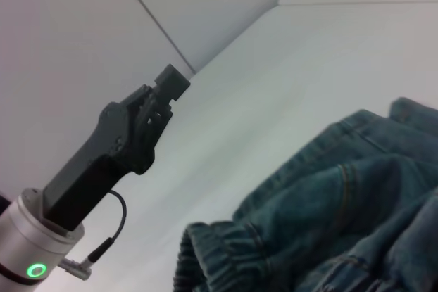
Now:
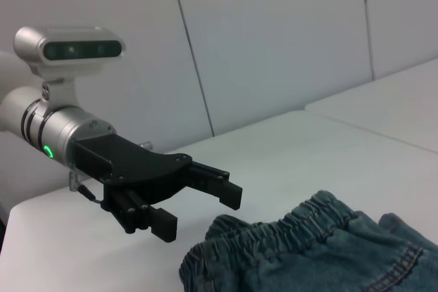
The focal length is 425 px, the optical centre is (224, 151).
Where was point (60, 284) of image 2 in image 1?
[91, 291]
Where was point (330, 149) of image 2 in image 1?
[317, 42]
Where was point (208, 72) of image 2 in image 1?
[160, 7]
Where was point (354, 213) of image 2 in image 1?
[357, 116]
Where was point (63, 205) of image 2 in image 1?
hidden
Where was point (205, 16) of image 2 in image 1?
out of view
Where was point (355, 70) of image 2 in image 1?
out of view
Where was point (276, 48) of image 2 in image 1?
out of view
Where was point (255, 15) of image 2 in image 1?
out of view
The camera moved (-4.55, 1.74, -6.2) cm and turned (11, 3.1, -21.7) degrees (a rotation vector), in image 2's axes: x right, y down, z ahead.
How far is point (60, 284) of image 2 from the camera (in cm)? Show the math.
Match in image 1: (91, 291)
Lens distortion: small
Without the rotation = (91, 291) rotated by (-11, -3.1, 21.7) degrees = (-8, 319)
Parallax in x = -8 − 60 = -68 px
Pixels from centre = -8 − 224 = -232 px
Depth = (focal length × move right − pixels from centre × move ahead) / parallax = (425 × (-4.55) − (-232) × (-6.2)) / (-68) = (-1933.75 − 1438.4) / (-68) = -3372.15 / (-68) = 49.6 cm
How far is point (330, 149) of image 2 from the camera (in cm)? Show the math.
Match in image 1: (317, 42)
Lens distortion: small
Without the rotation = (317, 42) rotated by (-11, -3.1, 21.7) degrees = (309, 161)
Parallax in x = 309 − 330 = -21 px
Pixels from centre = 309 − 224 = 85 px
Depth = (focal length × move right − pixels from centre × move ahead) / parallax = (425 × (-4.55) − 85 × (-6.2)) / (-21) = (-1933.75 − (-527)) / (-21) = -1406.75 / (-21) = 67.0 cm
